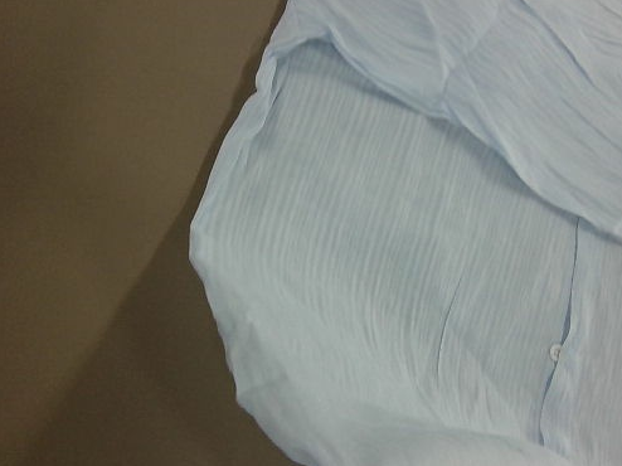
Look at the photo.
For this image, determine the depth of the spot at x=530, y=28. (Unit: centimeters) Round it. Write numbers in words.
Forty-three centimetres.
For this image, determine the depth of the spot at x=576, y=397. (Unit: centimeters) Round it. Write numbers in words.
Forty-one centimetres.
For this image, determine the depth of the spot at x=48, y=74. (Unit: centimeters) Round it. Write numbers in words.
Thirty-two centimetres.
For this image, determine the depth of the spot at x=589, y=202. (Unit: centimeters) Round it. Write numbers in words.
Forty-three centimetres.
